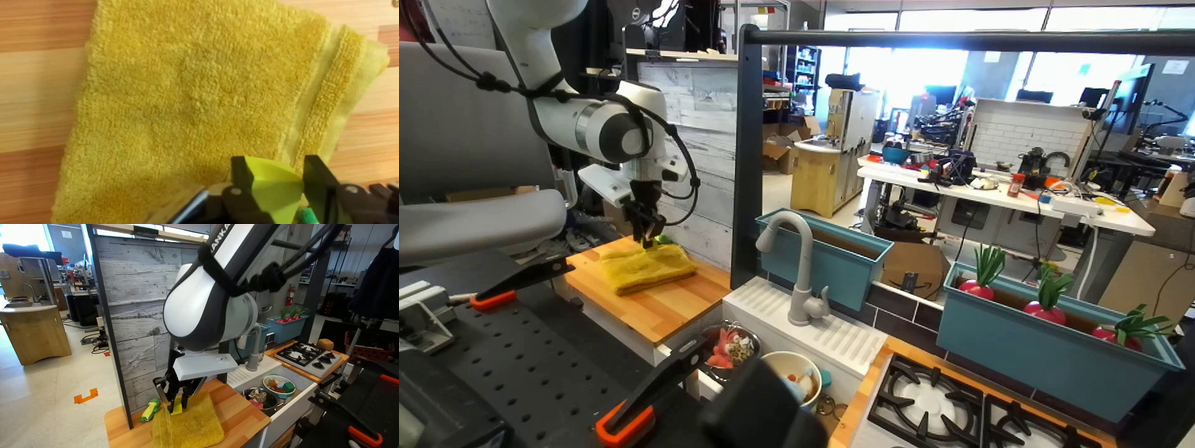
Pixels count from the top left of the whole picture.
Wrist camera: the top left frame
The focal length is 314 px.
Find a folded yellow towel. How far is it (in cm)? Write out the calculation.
Pixel: (194, 83)
Edges: (79, 99), (333, 152)
Apparent span = sqrt((333 - 79)^2 + (152 - 99)^2) = 259 px
True span: about 16.8 cm
Distance from the camera = focal length * true span / apparent span = 314 * 16.8 / 259 = 20.4 cm
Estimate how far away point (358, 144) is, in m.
0.238
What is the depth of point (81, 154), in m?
0.187
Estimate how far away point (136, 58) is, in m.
0.175
